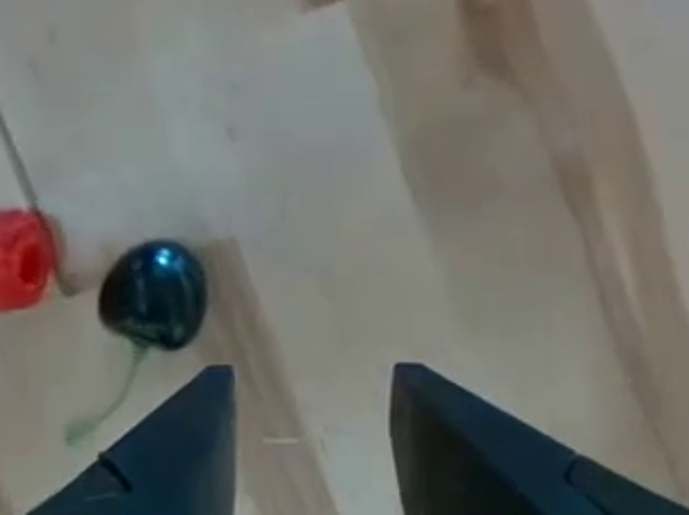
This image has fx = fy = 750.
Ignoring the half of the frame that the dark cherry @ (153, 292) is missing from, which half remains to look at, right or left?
left

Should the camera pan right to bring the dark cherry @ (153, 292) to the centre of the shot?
no

